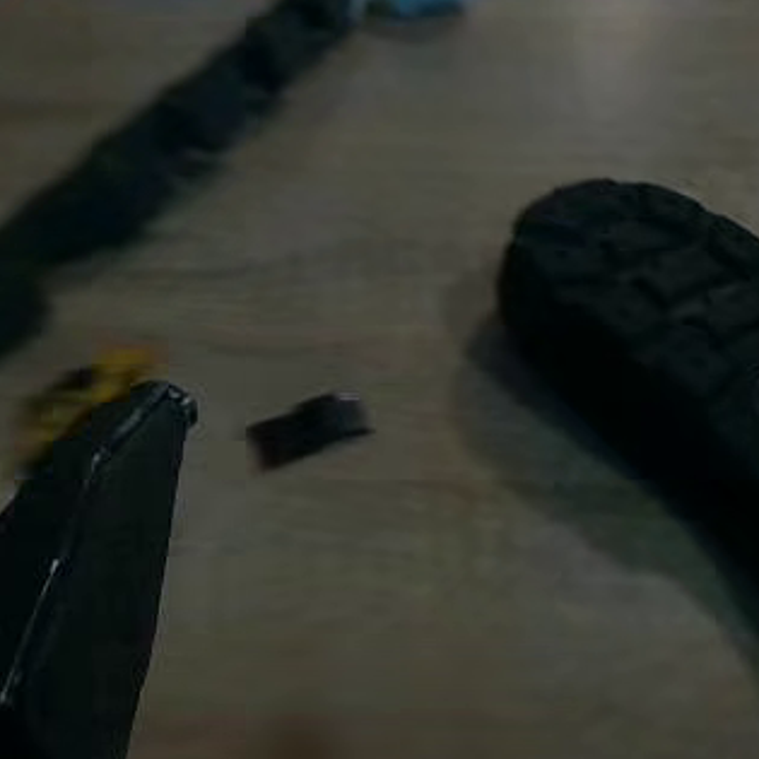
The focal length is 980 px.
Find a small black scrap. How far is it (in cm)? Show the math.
Location: (307, 425)
Edges: (251, 450), (361, 407)
Size in pixels = sqrt((361 - 251)**2 + (450 - 407)**2) = 118 px
Physical size ~ 3.5 cm
Distance from the camera = focal length * physical size / size in pixels = 980 * 3.5 / 118 = 29.1 cm
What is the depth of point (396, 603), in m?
0.247
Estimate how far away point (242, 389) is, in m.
0.308
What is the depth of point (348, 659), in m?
0.235
